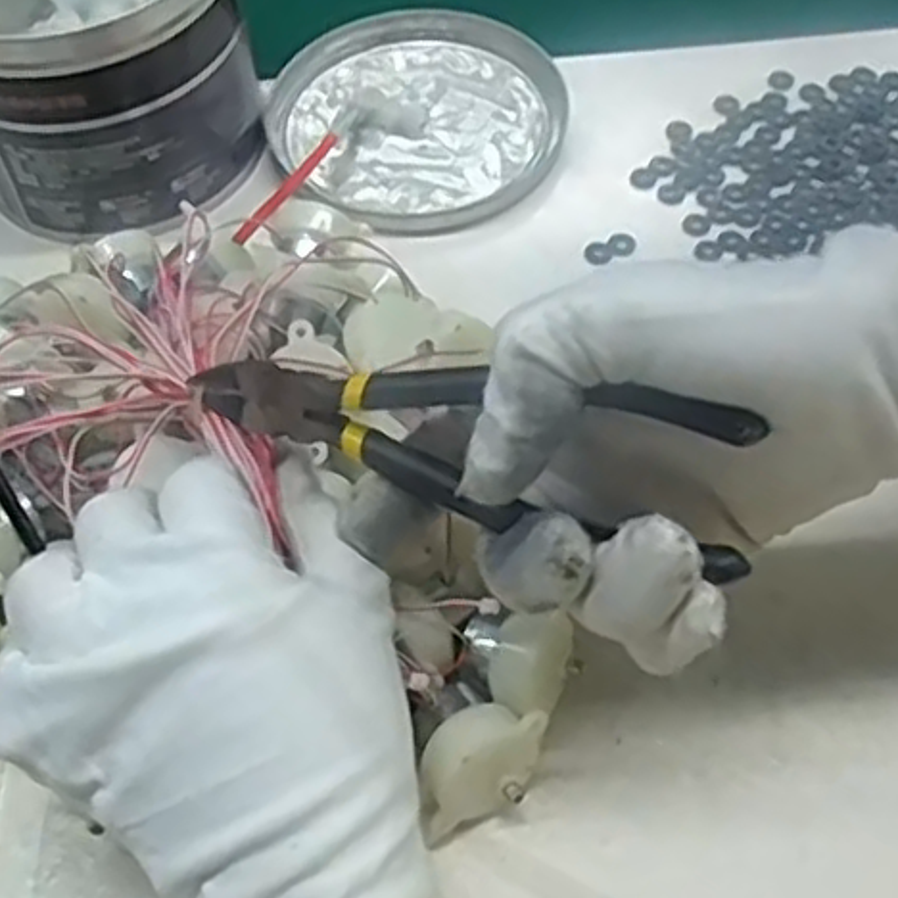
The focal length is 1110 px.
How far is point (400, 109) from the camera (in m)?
0.495
